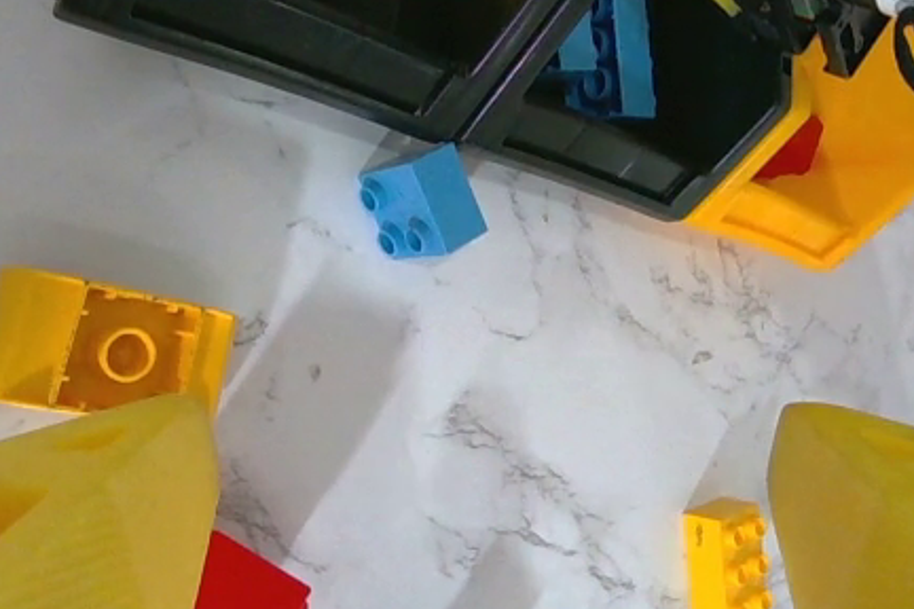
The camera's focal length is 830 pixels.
Q: A gripper heading camera-right to come level with the small yellow brick at x=726, y=563 halts here. Which error is this, overshot or stopped short?
A: stopped short
Q: In the camera image, if the gripper moves a little to the left, is it moving toward or away from the small yellow brick at x=726, y=563?
A: away from
Q: Starting from the middle of the photo, should the arm slide right or left to touch the yellow-orange bin at x=849, y=178?
A: right
Q: If the image were mirrored left to right before planning, on which side, left or right, would the yellow-orange bin at x=849, y=178 appear?
A: left
